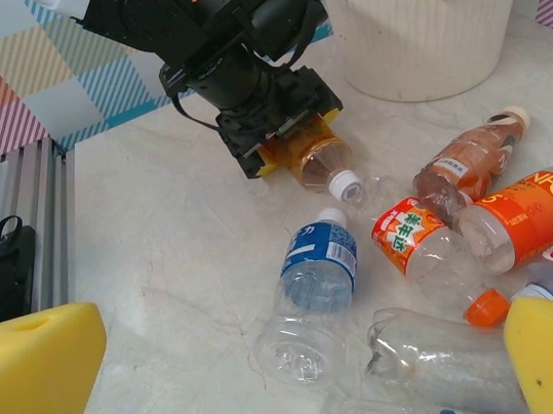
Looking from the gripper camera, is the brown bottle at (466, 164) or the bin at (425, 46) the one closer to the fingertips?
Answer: the brown bottle
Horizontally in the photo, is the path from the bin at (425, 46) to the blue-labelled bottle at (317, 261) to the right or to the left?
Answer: left
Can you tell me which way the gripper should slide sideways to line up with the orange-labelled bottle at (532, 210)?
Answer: right
